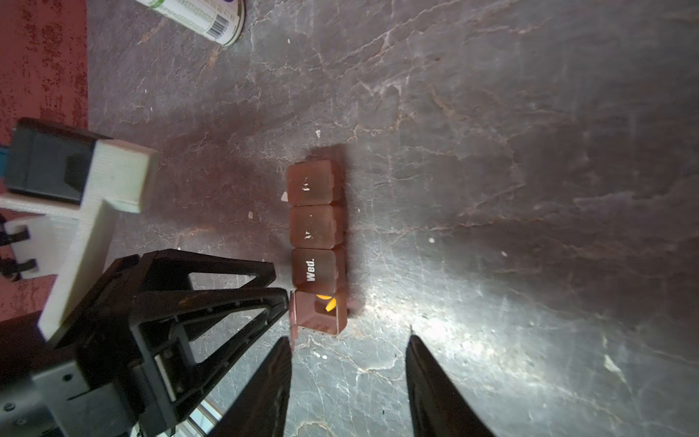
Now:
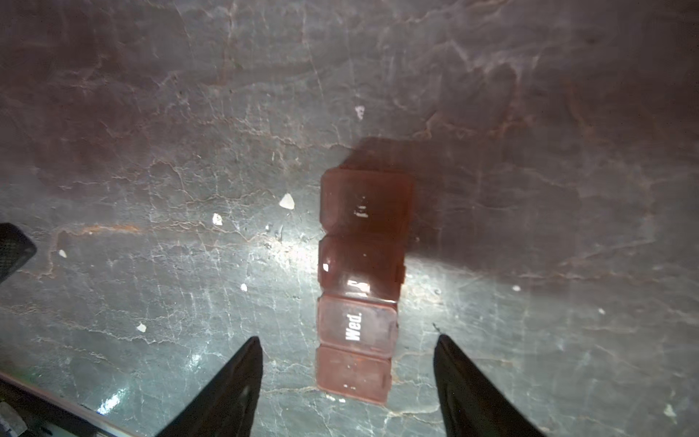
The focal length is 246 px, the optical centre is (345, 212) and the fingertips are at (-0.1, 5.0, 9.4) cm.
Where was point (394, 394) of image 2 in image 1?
[359, 349]
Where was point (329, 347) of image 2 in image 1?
[298, 289]
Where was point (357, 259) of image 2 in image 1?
[307, 219]
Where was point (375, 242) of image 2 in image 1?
[316, 206]
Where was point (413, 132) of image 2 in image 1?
[347, 138]
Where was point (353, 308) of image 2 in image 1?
[308, 255]
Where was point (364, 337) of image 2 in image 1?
[317, 277]
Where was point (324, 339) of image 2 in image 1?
[295, 283]
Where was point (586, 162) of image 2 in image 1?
[456, 134]
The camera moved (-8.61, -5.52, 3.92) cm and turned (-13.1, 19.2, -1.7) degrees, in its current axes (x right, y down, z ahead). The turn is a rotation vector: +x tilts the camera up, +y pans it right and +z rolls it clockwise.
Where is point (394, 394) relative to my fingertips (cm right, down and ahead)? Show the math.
Match in image 1: (359, 349)
Lens distortion: small
With the camera's turn undone = (359, 349) rotated by (13.1, -19.2, 1.7) degrees = (274, 285)
Parallax in x = 274 - 394 = -120 px
Pixels from centre = 274 - 345 = -71 px
Depth = (focal length × move right - pixels from centre × move ahead) / parallax = (246 × (-8.61) - (-71) × 3.92) / (-120) = (-2118.06 - (-278.32)) / (-120) = -1839.74 / (-120) = 15.3 cm
Right of the camera ≈ 3.0 cm
Down from the camera ≈ 10.6 cm
Offset = (right, down, depth) - fingertips = (3.0, 10.6, 15.3) - (-0.1, 5.0, 9.4) = (3.1, 5.6, 5.9) cm
Between the fingers? no
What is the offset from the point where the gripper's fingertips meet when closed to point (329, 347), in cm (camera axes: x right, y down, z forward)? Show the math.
Match in image 1: (298, 289)
Lens distortion: small
With the camera's turn undone = (298, 289) rotated by (13.1, -19.2, 1.7) degrees = (206, 233)
Parallax in x = 206 - 329 = -123 px
Pixels from centre = 206 - 345 = -139 px
Depth = (focal length × move right - pixels from centre × move ahead) / parallax = (246 × (-8.61) - (-139) × 3.92) / (-123) = (-2118.06 - (-544.88)) / (-123) = -1573.18 / (-123) = 12.8 cm
Right of the camera ≈ -0.8 cm
Down from the camera ≈ 6.6 cm
Offset = (right, down, depth) - fingertips = (-0.8, 6.6, 12.8) - (-0.1, 5.0, 9.4) = (-0.7, 1.6, 3.4) cm
Between the fingers? no
